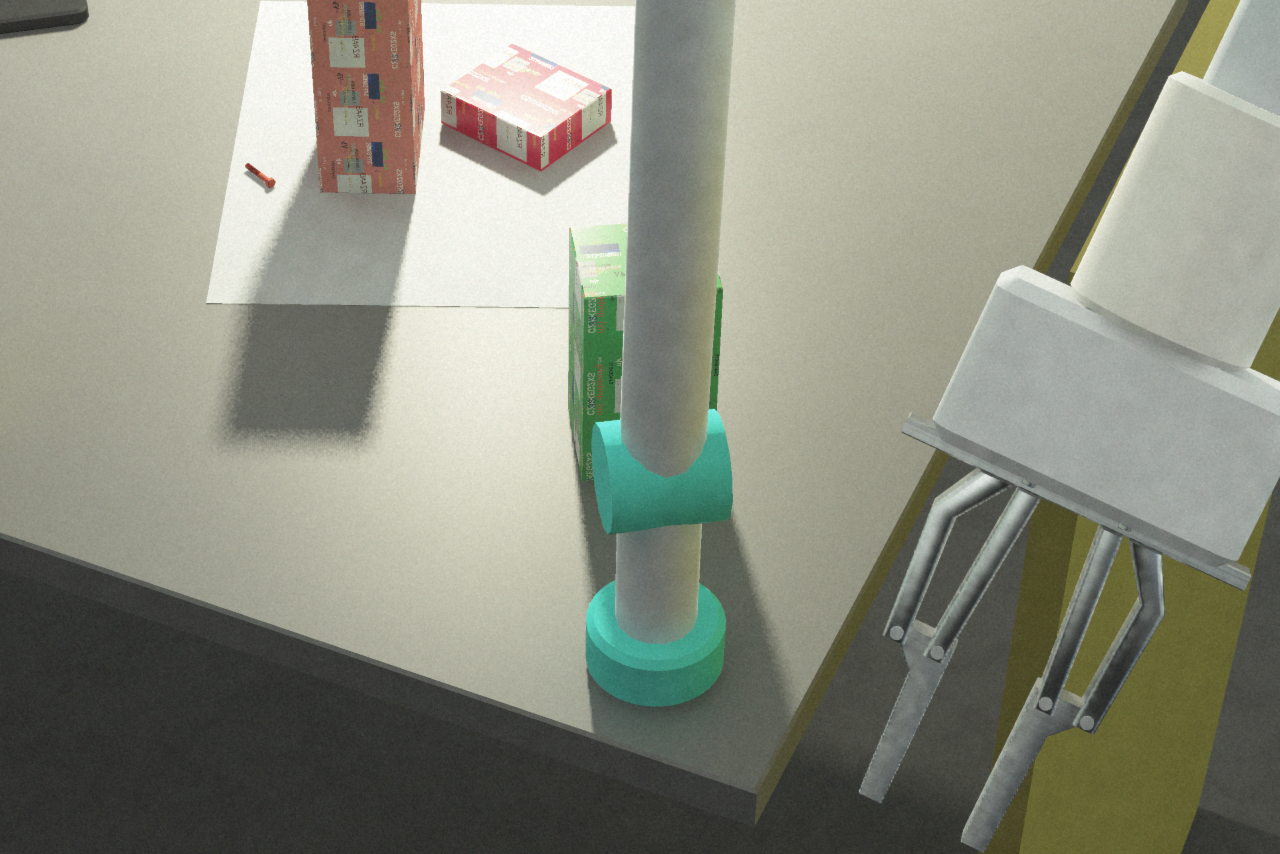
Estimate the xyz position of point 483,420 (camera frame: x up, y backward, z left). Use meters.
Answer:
(0.004, -1.613, 0.092)

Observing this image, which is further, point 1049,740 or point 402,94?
point 402,94

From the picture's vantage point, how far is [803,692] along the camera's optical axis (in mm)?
1453

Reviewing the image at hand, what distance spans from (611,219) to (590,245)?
0.803 ft

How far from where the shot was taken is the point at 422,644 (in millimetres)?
1474

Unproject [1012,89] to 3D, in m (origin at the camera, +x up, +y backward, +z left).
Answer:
(0.232, -1.885, -0.257)

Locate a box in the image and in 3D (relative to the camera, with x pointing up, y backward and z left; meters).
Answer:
(526, 106), at (0.212, -1.808, 0.075)

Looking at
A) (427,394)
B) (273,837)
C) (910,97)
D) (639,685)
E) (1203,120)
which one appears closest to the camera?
(1203,120)

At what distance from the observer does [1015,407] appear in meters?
0.88

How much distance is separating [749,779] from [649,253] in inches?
12.03

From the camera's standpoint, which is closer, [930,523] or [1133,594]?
[930,523]

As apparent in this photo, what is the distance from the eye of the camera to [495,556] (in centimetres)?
152.6

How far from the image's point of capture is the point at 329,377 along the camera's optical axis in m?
1.64

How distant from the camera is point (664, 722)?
56.48 inches

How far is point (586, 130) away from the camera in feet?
5.98

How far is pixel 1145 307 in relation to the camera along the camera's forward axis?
864mm

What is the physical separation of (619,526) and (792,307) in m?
0.38

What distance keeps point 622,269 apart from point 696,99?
320mm
